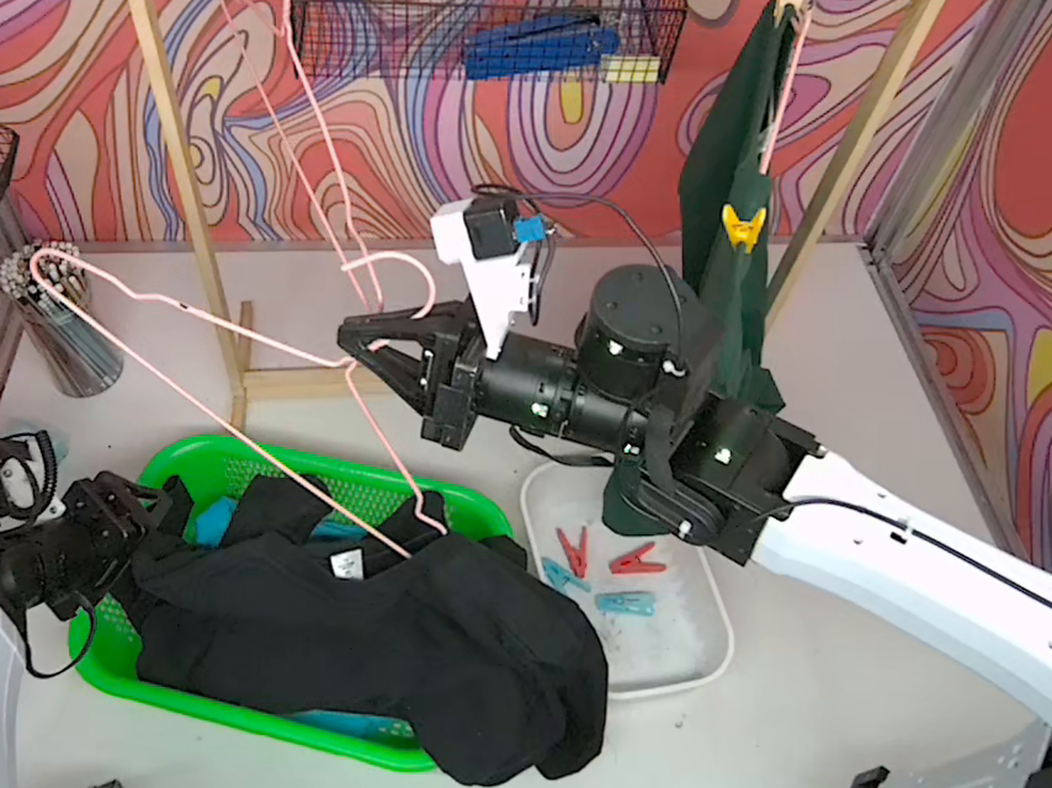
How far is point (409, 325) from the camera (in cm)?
57.7
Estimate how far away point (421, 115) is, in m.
1.120
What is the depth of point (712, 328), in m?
0.473
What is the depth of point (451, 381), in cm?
52.6
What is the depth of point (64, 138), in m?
1.135
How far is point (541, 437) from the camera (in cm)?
57.8
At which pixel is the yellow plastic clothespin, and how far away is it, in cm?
(744, 232), 64.5 cm
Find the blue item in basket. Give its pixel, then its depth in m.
(519, 48), 0.836 m
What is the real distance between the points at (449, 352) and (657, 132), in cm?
71.1
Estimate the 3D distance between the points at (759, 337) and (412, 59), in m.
0.509
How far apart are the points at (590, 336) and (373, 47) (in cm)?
66.9
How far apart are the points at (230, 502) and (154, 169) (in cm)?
49.5
